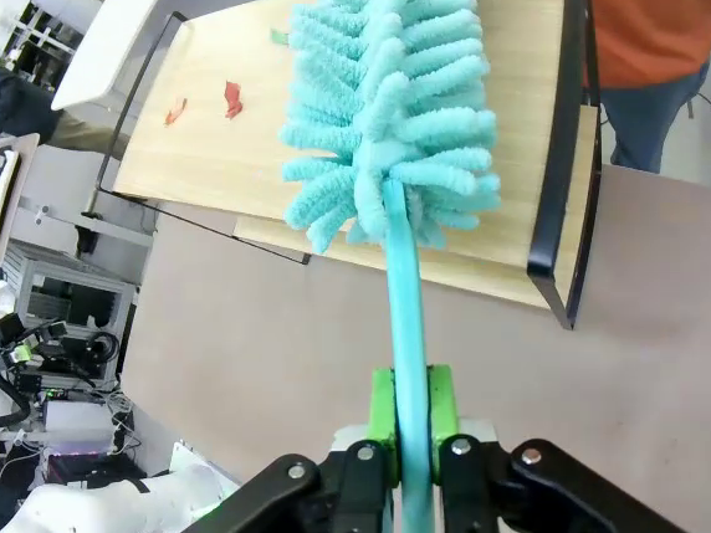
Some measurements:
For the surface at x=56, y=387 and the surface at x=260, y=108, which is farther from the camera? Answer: surface at x=56, y=387
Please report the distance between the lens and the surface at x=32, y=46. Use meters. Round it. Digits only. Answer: 3.4
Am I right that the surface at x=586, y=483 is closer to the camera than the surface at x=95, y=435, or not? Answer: yes
